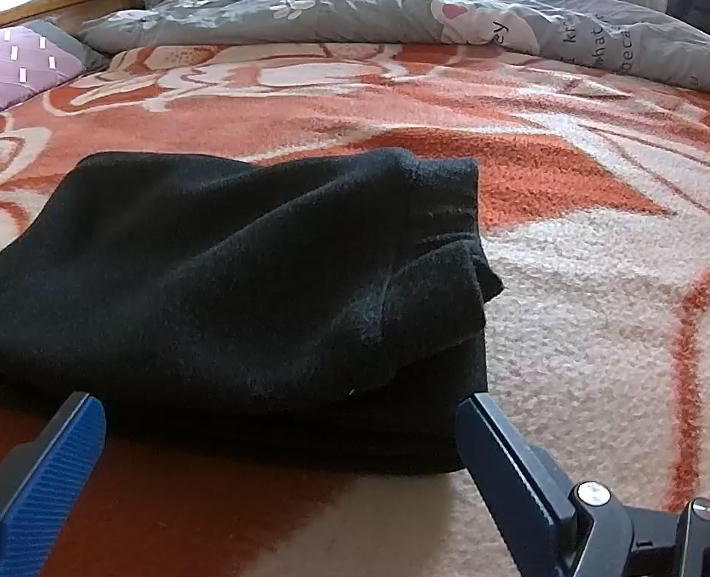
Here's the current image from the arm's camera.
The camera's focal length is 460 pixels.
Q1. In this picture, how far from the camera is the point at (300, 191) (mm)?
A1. 189 mm.

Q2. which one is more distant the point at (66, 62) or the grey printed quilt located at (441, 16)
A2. The point at (66, 62).

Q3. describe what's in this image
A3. A folded black garment lies on an orange and cream patterned blanket between two blue gripper fingers, with grey printed bedding and part of a pink pillow behind it.

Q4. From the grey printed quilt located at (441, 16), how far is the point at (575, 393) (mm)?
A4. 834 mm.

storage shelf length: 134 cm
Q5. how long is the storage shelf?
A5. The storage shelf is 134 cm long.

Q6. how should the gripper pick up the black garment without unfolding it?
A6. Pinch all the folded layers together and lift slowly, keeping it level.

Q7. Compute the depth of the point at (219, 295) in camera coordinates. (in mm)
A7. 155 mm.

